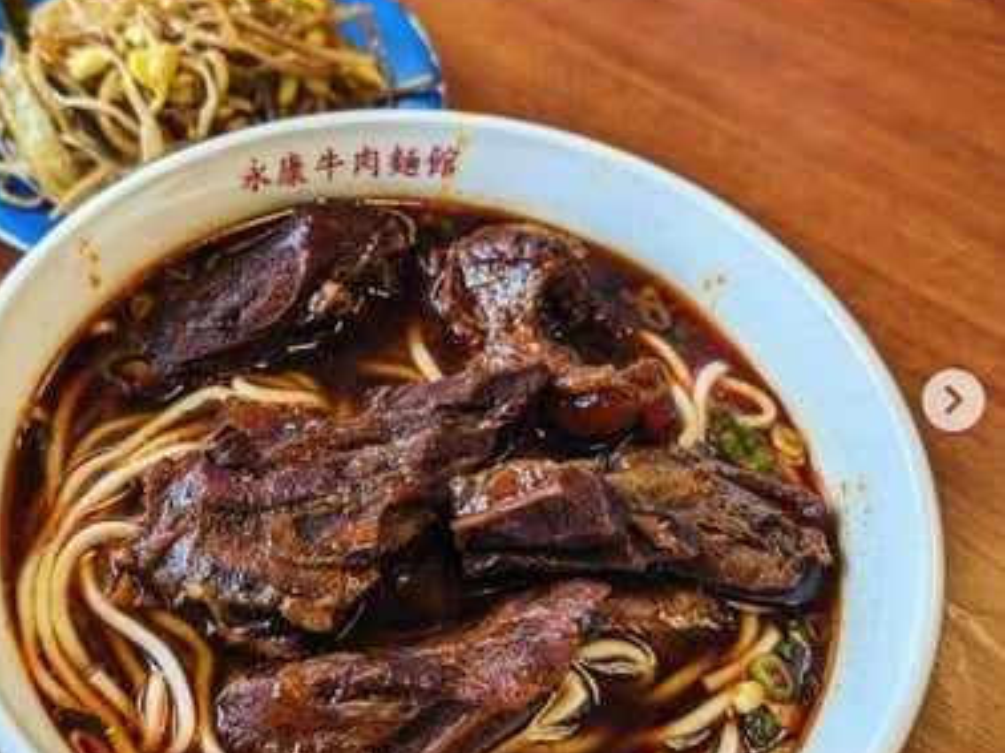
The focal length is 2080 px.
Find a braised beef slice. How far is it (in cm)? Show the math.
Position in the image: (317, 504)
Endpoints: (147, 589), (546, 376)
Size in pixels = sqrt((546 - 147)**2 + (589 - 376)**2) = 452 px
Real size ~ 9.6 cm
Depth = focal length * real size / size in pixels = 2080 * 9.6 / 452 = 44.2 cm
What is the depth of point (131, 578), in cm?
44.7
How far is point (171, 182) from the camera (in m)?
0.48
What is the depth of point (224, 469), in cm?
44.6
